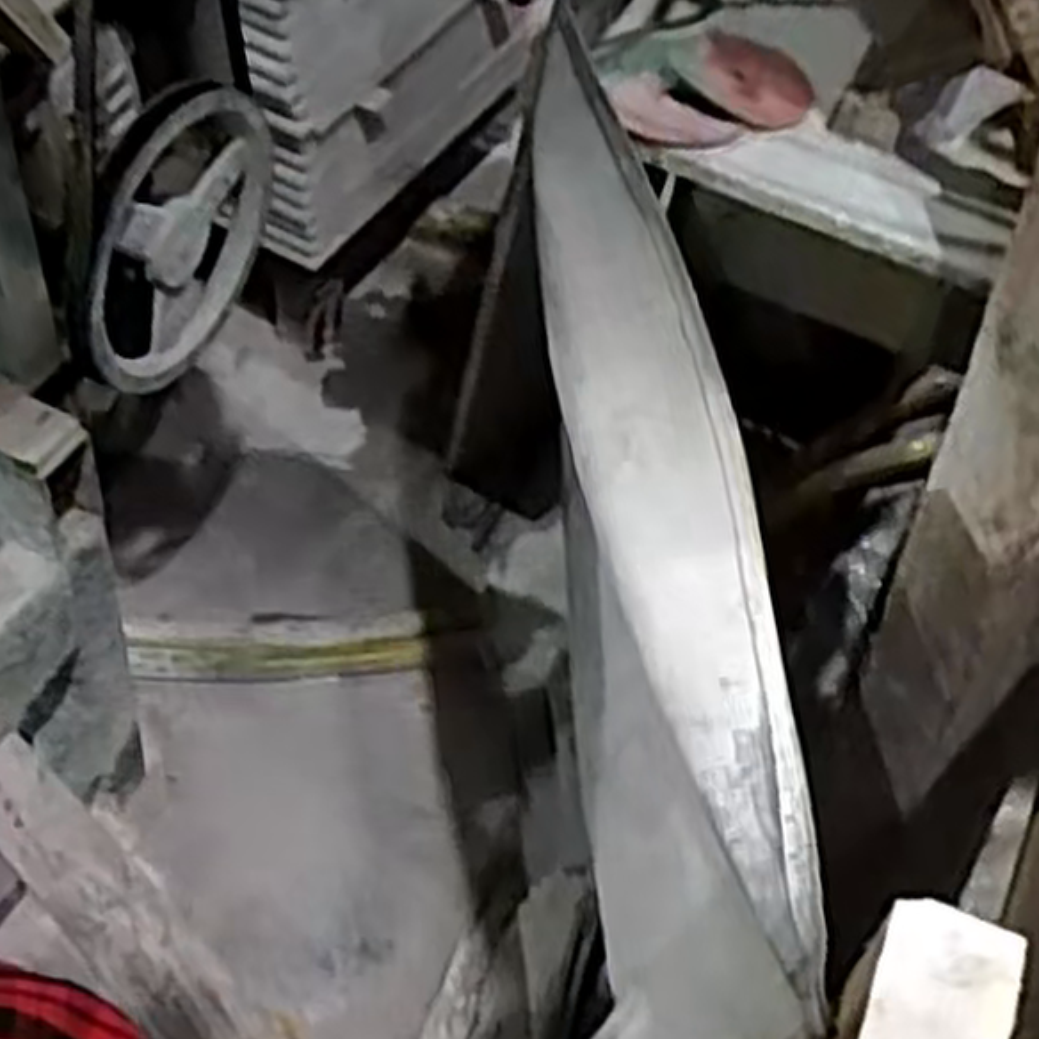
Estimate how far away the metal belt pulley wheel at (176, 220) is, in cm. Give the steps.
Edges: (209, 81), (139, 398)
Physical size ≈ 21.3 cm
Size in pixels = √((209 - 139)² + (398 - 81)²) = 325 px
Focal length ≈ 1410 px
Distance = focal length · physical size / size in pixels = 1410 · 21.3 / 325 = 92.4 cm
